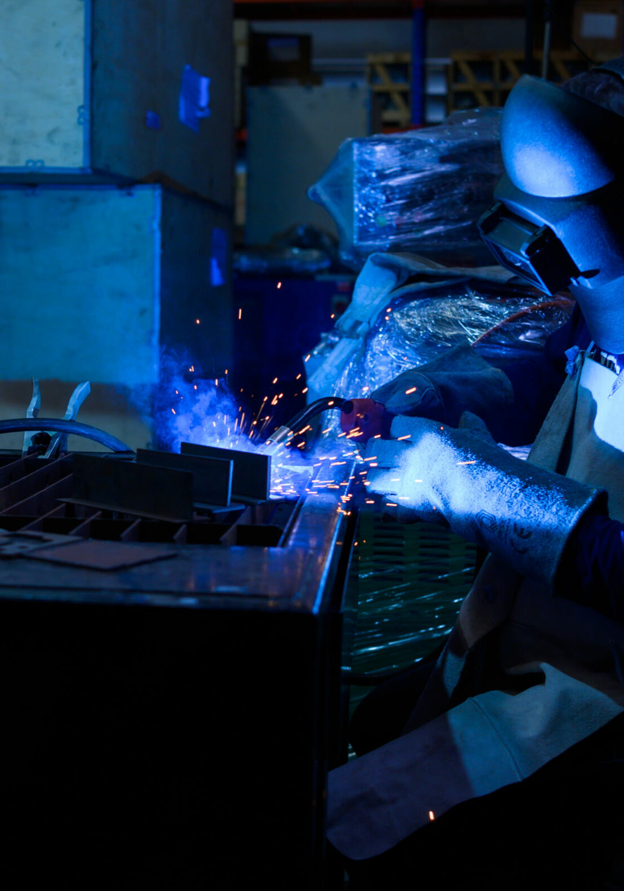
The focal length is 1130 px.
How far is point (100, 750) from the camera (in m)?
1.208
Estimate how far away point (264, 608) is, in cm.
118.9
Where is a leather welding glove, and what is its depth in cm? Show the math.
Location: (479, 492)
Opposite edges: (366, 447), (571, 531)
Span in the image = √((571 − 366)² + (531 − 447)²) = 222 px
Actual span ≈ 31.6 cm
Depth = focal length × actual span / span in the image = 1130 × 31.6 / 222 = 160.8 cm
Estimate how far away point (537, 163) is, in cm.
164.8
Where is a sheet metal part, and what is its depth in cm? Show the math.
Location: (133, 487)
Opposite edges: (73, 476), (192, 500)
Span in the image = √((192 − 73)² + (500 − 476)²) = 121 px
Actual span ≈ 15.6 cm
Depth = focal length × actual span / span in the image = 1130 × 15.6 / 121 = 145.7 cm
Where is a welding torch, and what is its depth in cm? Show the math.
Location: (350, 420)
Opposite edges: (266, 440), (393, 415)
Span in the image = √((393 − 266)² + (440 − 415)²) = 129 px
Actual span ≈ 22.3 cm
Depth = focal length × actual span / span in the image = 1130 × 22.3 / 129 = 195.3 cm
